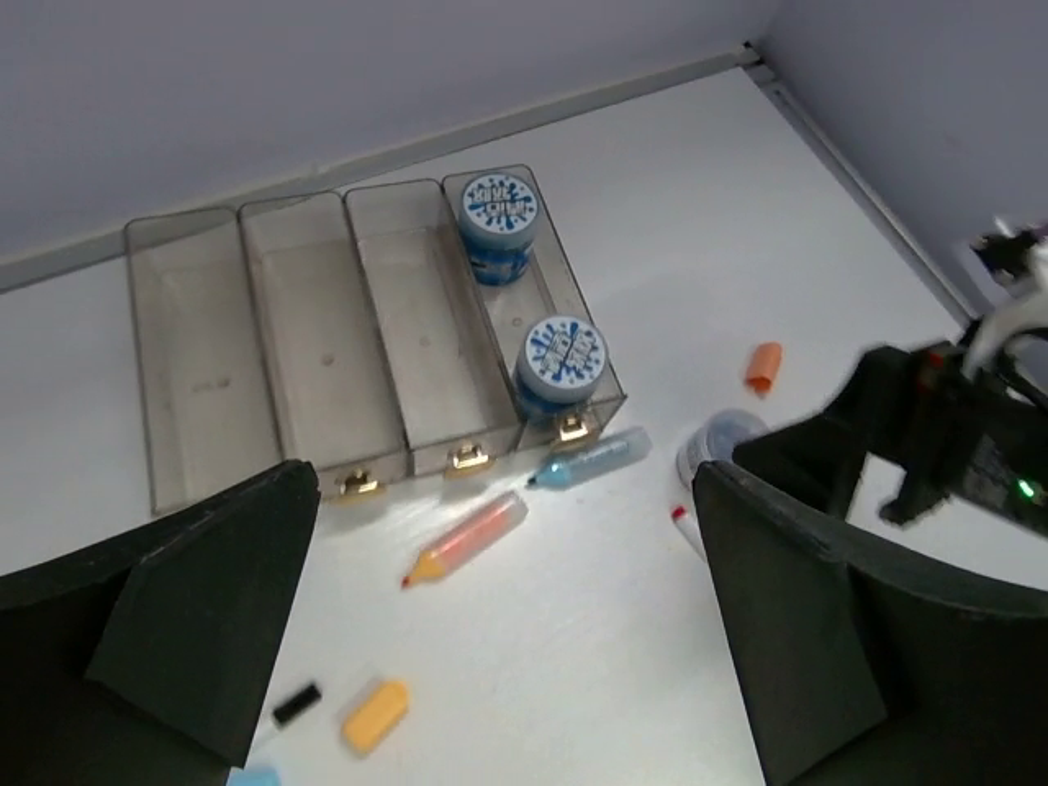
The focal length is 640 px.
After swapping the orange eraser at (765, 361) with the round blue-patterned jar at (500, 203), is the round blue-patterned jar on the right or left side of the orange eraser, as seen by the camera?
right
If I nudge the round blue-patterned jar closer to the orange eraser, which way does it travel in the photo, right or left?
right
